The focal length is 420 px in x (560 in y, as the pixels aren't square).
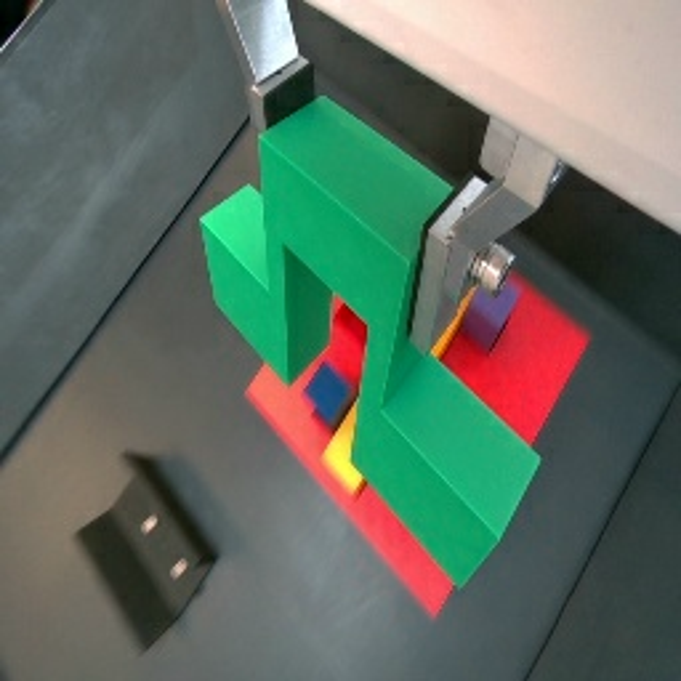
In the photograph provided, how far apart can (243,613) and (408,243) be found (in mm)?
396

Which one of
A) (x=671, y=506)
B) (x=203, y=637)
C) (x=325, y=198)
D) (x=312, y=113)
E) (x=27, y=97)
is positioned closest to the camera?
(x=325, y=198)

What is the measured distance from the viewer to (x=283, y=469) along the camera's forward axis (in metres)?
0.444

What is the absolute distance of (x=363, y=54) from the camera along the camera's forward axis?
1.575 feet

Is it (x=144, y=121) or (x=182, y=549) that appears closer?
(x=182, y=549)

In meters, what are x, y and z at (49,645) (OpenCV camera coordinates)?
(-0.305, 0.246, 0.442)

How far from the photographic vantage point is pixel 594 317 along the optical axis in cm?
42.7

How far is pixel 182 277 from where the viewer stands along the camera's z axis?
51.5cm

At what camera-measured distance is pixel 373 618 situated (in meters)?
0.398

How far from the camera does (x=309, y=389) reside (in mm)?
345

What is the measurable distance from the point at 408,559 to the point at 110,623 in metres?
0.323

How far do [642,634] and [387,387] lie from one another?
1.069 feet

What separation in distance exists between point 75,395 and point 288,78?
486 millimetres

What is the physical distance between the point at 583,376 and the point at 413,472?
13.63 inches

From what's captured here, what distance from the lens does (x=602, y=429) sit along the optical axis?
403 millimetres

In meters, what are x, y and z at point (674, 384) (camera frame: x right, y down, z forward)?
(0.334, 0.032, 0.402)

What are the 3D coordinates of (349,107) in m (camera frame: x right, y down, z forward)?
(0.022, -0.223, 0.529)

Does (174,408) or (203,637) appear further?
(174,408)

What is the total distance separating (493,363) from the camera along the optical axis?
380mm

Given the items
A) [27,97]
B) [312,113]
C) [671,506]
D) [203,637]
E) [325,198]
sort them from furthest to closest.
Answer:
[27,97], [203,637], [671,506], [312,113], [325,198]

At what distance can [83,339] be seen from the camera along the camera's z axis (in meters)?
0.511

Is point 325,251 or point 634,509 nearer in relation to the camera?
point 325,251

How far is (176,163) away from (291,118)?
434mm
